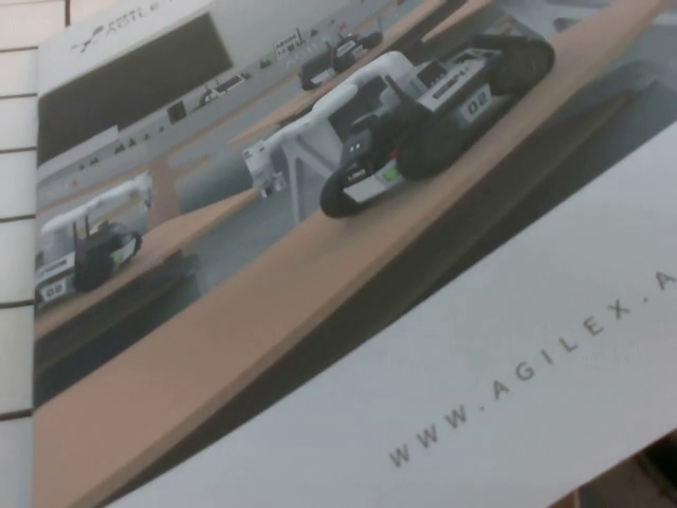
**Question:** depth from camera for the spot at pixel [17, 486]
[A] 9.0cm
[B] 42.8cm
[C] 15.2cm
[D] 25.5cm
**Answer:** [C] 15.2cm

